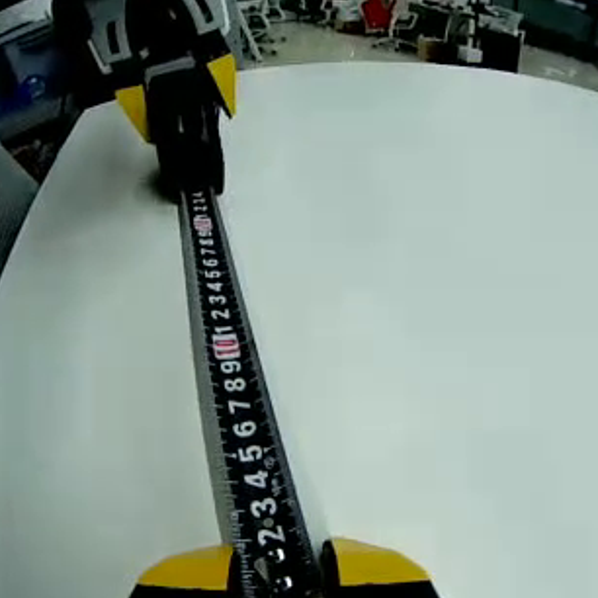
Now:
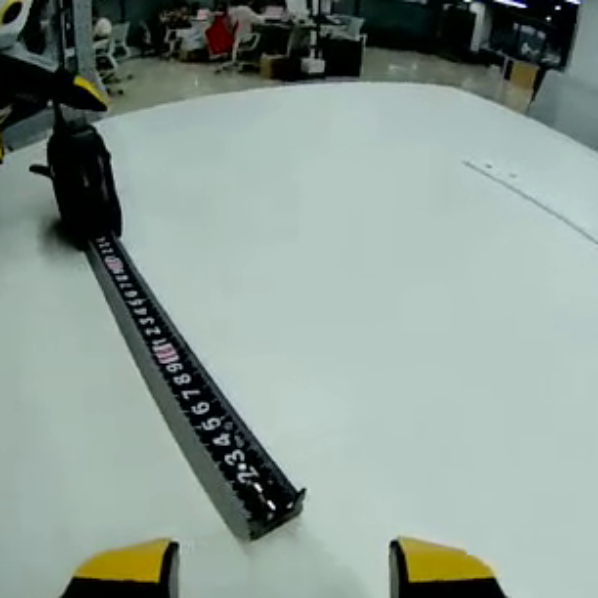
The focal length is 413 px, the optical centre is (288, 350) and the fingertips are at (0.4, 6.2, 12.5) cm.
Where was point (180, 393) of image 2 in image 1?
[226, 404]
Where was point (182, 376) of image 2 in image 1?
[236, 380]
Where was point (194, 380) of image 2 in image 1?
[248, 388]
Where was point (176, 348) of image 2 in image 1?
[240, 342]
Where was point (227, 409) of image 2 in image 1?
[275, 439]
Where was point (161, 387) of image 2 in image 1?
[206, 387]
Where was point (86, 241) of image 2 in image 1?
[180, 194]
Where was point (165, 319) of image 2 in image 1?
[238, 301]
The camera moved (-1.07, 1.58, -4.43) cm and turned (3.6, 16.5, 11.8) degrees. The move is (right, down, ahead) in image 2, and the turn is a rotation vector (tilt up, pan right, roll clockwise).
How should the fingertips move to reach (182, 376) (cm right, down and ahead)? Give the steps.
In image 1: (236, 380)
Lens distortion: small
With the camera's turn undone = (236, 380) rotated by (-3.6, -16.5, -11.8) degrees = (118, 434)
Shift in x = 118 − 182 = -64 px
Pixels from centre = 118 − 288 = -170 px
Depth = (focal length × move right − pixels from centre × move ahead) ÷ shift = (413 × (-1.07) − (-170) × (-4.43)) ÷ (-64) = (-441.91 − 753.1) ÷ (-64) = -1195.01 ÷ (-64) = 18.7 cm
Right of the camera = (x − centre x) × depth ÷ focal length = (182 − 288) × 18.7 ÷ 413 = -4.8 cm
Down from the camera = (y − centre y) × depth ÷ focal length = (376 − 350) × 18.7 ÷ 413 = 1.2 cm
Offset = (right, down, depth) − fingertips = (-4.8, 1.2, 18.7) − (0.4, 6.2, 12.5) = (-5.2, -5.0, 6.2) cm
Between the fingers? no
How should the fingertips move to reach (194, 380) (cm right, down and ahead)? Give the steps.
In image 1: (248, 388)
Lens distortion: small
With the camera's turn undone = (248, 388) rotated by (-3.6, -16.5, -11.8) degrees = (133, 439)
Shift in x = 133 − 194 = -61 px
Pixels from centre = 133 − 288 = -155 px
Depth = (focal length × move right − pixels from centre × move ahead) ÷ shift = (413 × (-1.07) − (-155) × (-4.43)) ÷ (-61) = (-441.91 − 686.65) ÷ (-61) = -1128.56 ÷ (-61) = 18.5 cm
Right of the camera = (x − centre x) × depth ÷ focal length = (194 − 288) × 18.5 ÷ 413 = -4.2 cm
Down from the camera = (y − centre y) × depth ÷ focal length = (380 − 350) × 18.5 ÷ 413 = 1.3 cm
Offset = (right, down, depth) − fingertips = (-4.2, 1.3, 18.5) − (0.4, 6.2, 12.5) = (-4.6, -4.9, 6.0) cm
Between the fingers? no
